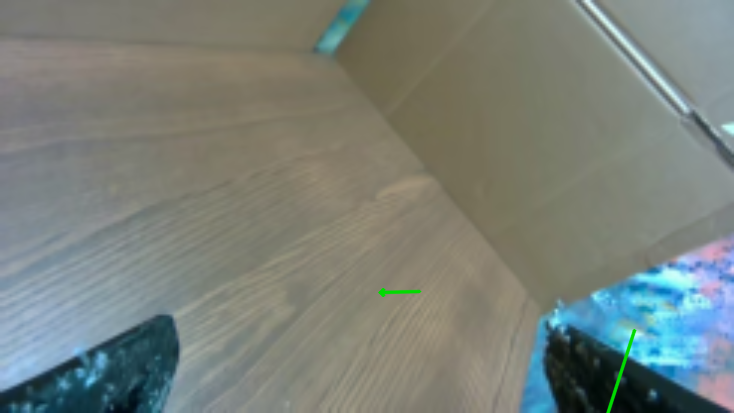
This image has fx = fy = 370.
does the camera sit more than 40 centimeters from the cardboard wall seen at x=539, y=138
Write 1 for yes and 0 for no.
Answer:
1
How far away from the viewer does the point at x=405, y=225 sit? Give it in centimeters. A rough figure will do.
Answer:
70 centimeters
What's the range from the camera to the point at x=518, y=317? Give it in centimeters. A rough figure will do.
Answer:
77 centimeters
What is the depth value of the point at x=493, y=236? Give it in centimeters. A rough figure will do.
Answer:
86 centimeters
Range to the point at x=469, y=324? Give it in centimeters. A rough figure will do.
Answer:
65 centimeters
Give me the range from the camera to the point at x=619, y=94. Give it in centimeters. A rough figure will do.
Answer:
66 centimeters
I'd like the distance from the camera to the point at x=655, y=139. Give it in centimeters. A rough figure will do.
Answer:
65 centimeters
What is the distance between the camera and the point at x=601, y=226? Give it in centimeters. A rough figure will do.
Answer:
74 centimeters
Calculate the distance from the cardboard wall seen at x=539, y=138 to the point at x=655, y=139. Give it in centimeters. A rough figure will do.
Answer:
19 centimeters
